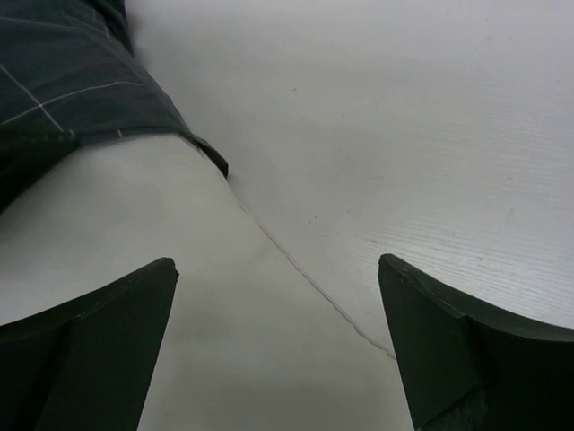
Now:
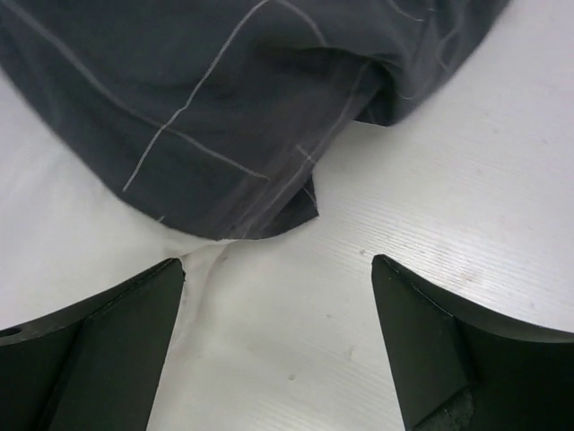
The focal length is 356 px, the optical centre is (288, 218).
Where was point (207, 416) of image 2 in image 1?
out of view
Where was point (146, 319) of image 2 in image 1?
on the gripper
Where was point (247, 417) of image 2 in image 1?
out of view
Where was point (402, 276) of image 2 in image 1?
on the gripper
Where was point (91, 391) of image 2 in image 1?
on the gripper
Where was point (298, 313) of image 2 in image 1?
out of view
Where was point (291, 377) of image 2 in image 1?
out of view
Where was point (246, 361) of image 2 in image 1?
out of view
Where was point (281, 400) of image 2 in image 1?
out of view
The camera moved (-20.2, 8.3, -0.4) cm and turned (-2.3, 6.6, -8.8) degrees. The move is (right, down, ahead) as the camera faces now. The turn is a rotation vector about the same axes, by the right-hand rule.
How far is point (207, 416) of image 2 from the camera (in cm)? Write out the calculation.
Match in image 1: out of view, so can't triangulate
Estimated depth ≈ 29.9 cm
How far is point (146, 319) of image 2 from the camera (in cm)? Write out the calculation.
Match in image 1: it moves with the camera, so can't triangulate
Estimated depth ≈ 11.1 cm
